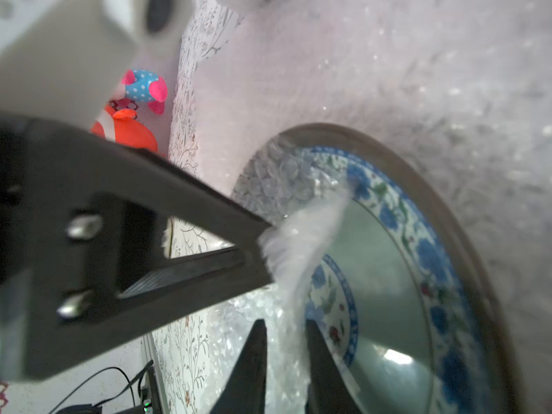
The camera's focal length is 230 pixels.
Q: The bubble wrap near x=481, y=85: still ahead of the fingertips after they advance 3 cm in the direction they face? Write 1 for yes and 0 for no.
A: 0
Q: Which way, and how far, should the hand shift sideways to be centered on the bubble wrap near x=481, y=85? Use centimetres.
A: 5.9 cm to the right, approximately.
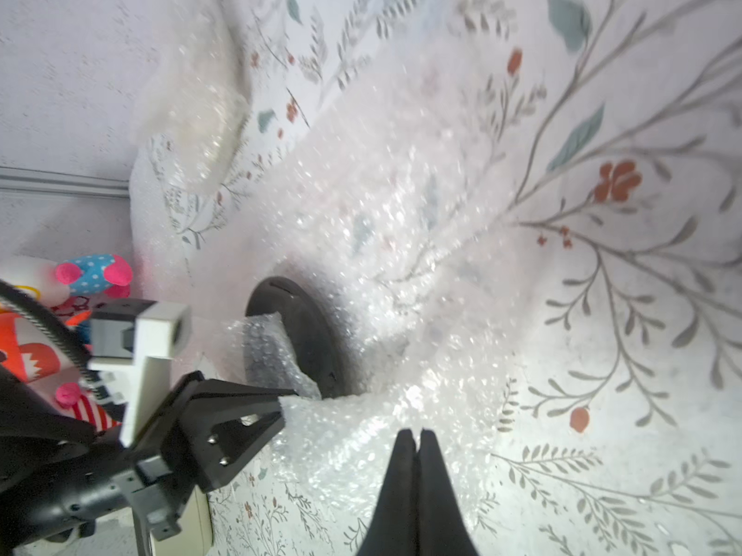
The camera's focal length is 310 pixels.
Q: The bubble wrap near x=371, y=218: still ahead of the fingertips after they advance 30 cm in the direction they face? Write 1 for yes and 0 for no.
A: 0
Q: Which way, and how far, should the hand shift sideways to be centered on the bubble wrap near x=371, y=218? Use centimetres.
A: 3.2 cm to the left, approximately.
